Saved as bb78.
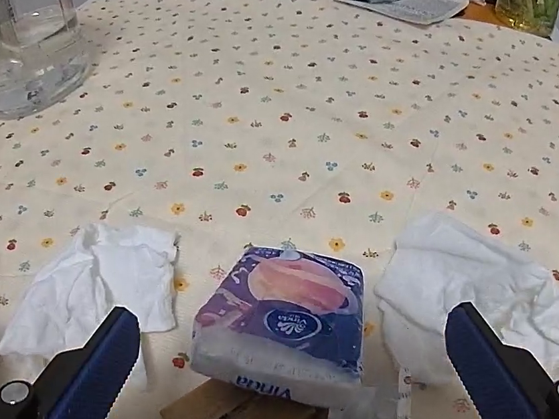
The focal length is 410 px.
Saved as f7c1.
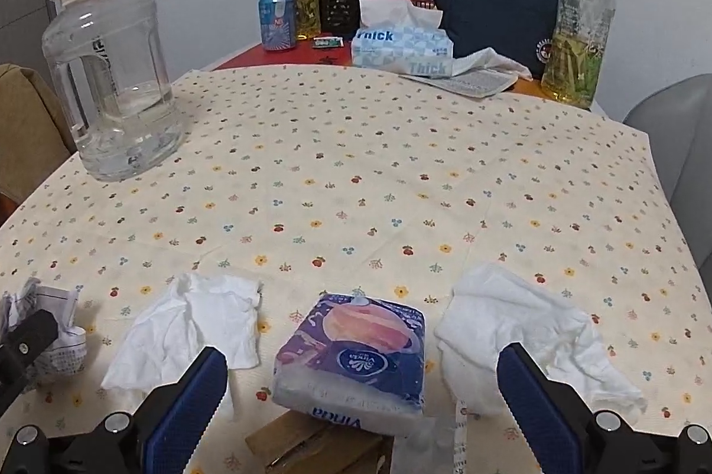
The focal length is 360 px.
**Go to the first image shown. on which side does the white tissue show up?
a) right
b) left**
b

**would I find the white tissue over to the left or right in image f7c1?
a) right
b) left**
b

